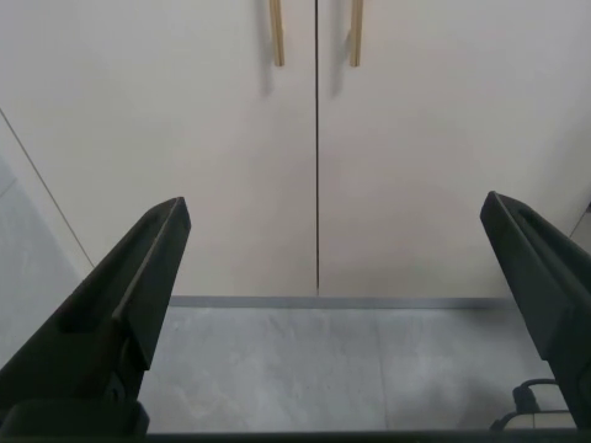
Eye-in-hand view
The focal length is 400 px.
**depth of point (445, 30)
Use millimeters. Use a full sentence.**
The z-distance from the camera to point (445, 30) is 381 millimeters.

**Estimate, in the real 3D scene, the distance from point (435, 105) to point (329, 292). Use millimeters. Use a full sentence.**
distance from point (435, 105) to point (329, 292) is roughly 352 millimeters

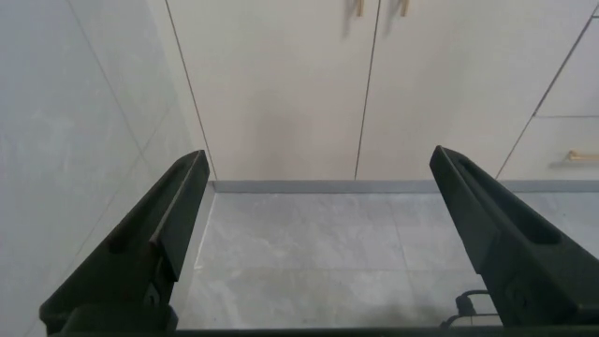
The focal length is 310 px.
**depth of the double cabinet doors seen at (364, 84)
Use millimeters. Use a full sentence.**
The z-distance from the camera to the double cabinet doors seen at (364, 84) is 628 millimeters.

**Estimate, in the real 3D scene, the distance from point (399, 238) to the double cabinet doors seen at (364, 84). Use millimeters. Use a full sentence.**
distance from point (399, 238) to the double cabinet doors seen at (364, 84) is roughly 421 millimeters

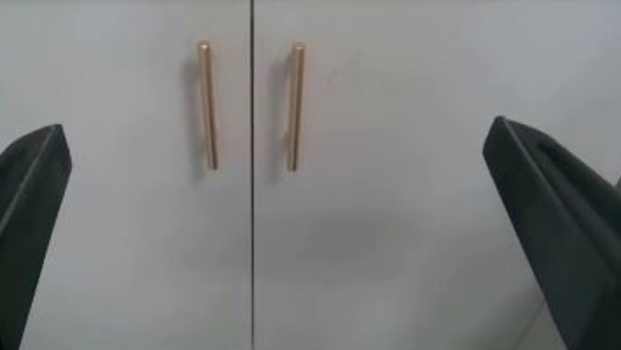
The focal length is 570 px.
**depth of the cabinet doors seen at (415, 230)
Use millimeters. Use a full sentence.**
The z-distance from the camera to the cabinet doors seen at (415, 230) is 649 millimeters.

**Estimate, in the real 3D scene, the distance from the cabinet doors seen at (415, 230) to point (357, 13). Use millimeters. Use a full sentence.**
distance from the cabinet doors seen at (415, 230) to point (357, 13) is roughly 289 millimeters

